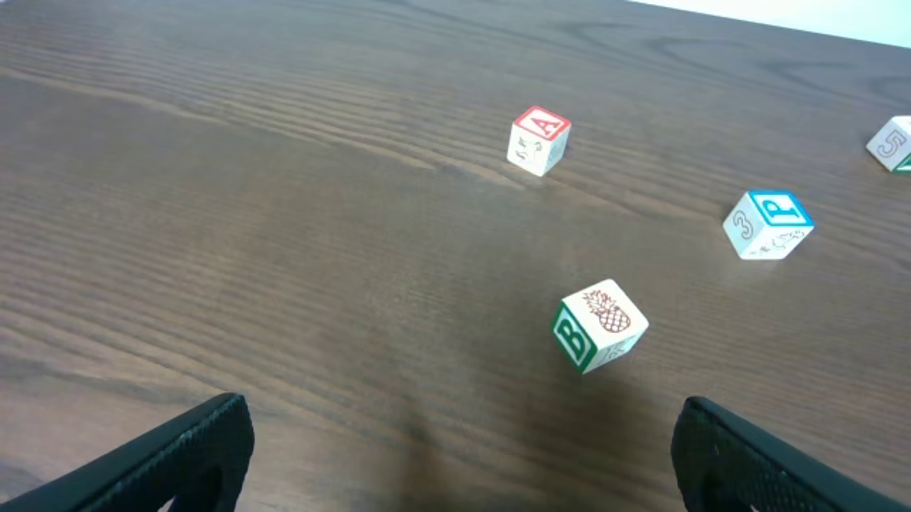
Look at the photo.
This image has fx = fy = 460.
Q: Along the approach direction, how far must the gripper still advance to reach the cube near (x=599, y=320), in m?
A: 0.107 metres
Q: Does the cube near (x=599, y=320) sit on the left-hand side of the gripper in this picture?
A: No
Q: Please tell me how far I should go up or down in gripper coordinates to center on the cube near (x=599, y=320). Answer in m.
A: Down by 0.047 metres
